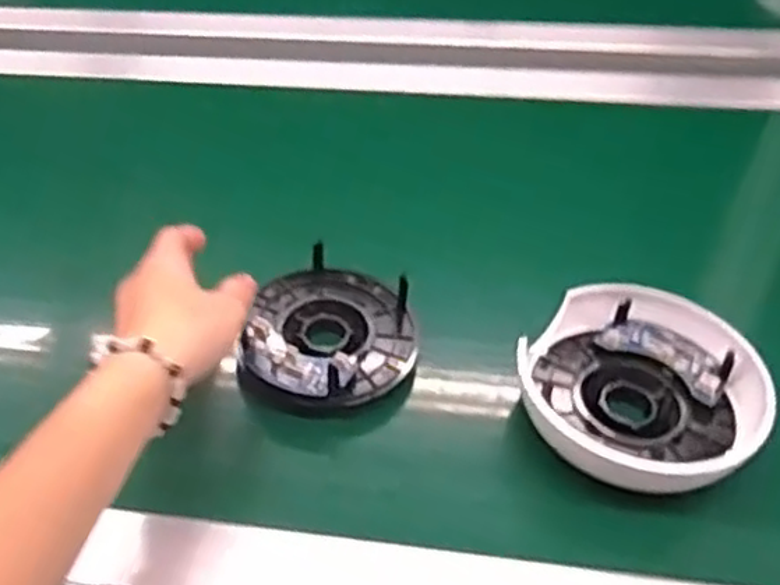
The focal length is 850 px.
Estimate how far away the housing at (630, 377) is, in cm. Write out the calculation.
Edge pixels: (520, 390), (776, 390)
Physical size ≈ 12.9 cm
Size in the image = 776 - 520 = 256 px
Depth = focal length * physical size / size in the image = 850 * 12.9 / 256 = 42.8 cm
